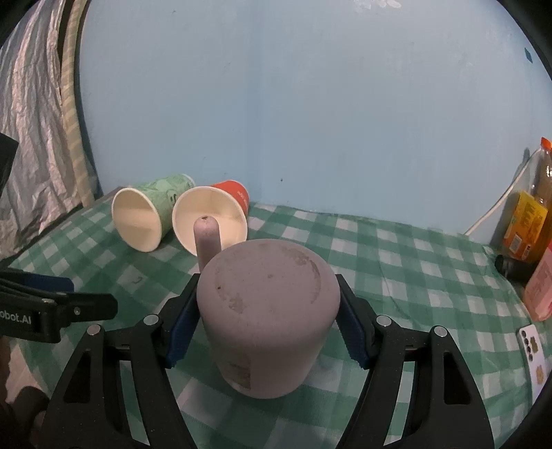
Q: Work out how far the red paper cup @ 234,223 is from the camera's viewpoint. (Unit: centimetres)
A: 24.5 cm
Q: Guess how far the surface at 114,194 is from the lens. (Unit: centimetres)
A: 39.9 cm
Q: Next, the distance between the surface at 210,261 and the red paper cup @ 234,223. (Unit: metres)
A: 0.145 m
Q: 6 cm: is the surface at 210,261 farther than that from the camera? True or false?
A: true
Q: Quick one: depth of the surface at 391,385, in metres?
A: 0.041 m
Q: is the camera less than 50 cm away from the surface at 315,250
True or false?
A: true
